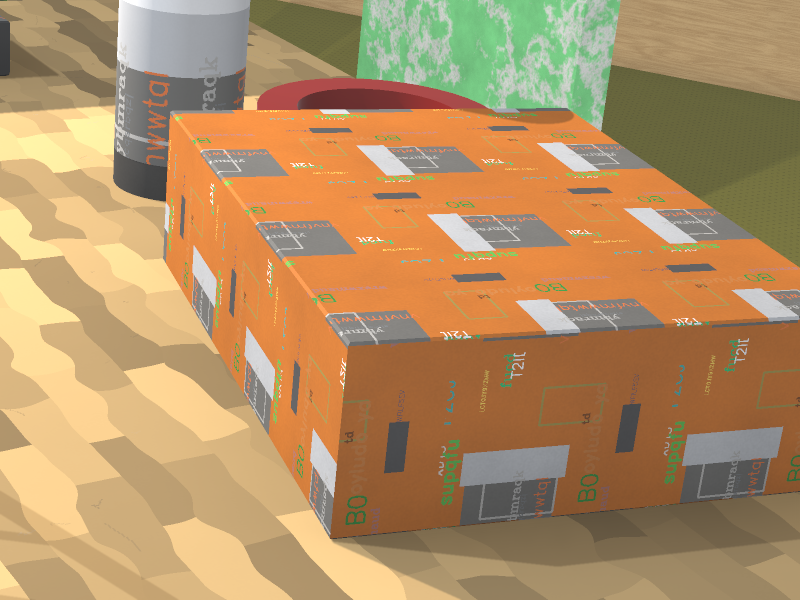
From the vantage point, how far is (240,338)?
53.4 centimetres

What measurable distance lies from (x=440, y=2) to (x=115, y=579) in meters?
2.350

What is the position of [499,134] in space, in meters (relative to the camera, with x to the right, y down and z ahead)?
(0.037, -0.062, 0.624)

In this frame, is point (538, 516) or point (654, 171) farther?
point (654, 171)

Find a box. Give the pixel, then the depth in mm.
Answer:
(482,315), 461 mm

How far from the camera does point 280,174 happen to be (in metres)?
0.556

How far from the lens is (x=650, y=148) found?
10.222 ft

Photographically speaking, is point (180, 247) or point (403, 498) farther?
point (180, 247)

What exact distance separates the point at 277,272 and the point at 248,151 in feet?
0.311

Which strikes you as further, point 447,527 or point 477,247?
point 477,247

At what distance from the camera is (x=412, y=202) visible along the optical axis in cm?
54.3

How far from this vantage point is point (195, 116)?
607 millimetres

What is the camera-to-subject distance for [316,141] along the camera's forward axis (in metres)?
0.593

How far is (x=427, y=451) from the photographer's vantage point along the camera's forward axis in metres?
0.457

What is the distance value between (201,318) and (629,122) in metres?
2.756

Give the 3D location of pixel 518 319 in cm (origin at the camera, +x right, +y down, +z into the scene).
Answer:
(3.3, 0.5, 46.1)

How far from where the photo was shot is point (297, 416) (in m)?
0.480

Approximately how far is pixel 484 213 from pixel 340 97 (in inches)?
10.57
